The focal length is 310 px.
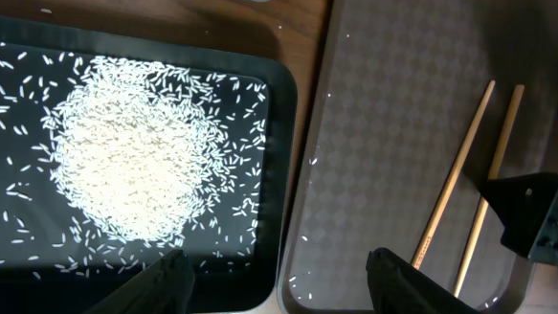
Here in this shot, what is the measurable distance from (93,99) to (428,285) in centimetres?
23.2

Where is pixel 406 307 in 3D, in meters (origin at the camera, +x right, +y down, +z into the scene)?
(0.029, 0.034, 0.071)

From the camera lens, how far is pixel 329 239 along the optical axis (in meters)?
0.287

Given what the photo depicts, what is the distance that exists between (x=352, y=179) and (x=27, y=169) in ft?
0.828

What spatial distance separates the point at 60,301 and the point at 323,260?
20.9cm

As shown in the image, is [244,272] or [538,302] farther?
[538,302]

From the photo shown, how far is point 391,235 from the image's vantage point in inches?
12.02

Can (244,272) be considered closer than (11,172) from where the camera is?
No

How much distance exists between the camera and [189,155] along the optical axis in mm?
241

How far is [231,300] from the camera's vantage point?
240mm

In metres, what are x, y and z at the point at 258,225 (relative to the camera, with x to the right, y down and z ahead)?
(-0.017, 0.059, 0.266)

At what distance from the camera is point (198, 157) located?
9.56 inches

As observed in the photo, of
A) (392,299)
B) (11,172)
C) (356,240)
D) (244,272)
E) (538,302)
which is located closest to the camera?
(392,299)

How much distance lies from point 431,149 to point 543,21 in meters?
0.179

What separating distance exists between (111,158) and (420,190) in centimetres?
27.6

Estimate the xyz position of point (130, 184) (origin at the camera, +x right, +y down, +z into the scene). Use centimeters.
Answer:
(-11.1, 2.0, 23.1)

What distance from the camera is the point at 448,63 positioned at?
0.961ft

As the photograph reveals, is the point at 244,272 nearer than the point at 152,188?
No

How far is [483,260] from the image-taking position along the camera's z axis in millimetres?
344

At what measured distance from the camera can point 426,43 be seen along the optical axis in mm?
283

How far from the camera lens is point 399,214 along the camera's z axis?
0.304 metres

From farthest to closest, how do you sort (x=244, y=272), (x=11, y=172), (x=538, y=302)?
(x=538, y=302), (x=244, y=272), (x=11, y=172)

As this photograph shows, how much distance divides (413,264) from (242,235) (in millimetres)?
182
